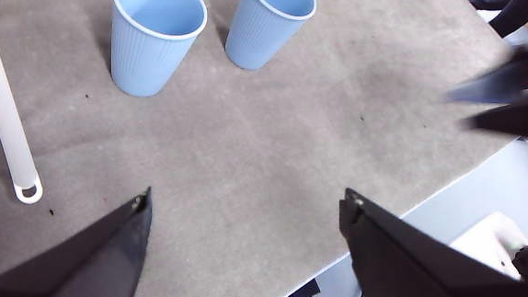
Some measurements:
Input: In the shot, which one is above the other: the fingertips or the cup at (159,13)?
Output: the cup at (159,13)
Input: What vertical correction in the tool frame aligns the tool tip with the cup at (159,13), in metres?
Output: up 0.025 m
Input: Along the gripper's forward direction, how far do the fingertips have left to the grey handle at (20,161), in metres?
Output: approximately 0.190 m
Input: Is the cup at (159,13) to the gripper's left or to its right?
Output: left
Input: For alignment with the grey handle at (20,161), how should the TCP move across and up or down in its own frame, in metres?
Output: left 0.182 m; down 0.078 m
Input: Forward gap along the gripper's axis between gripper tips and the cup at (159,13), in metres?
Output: approximately 0.318 m
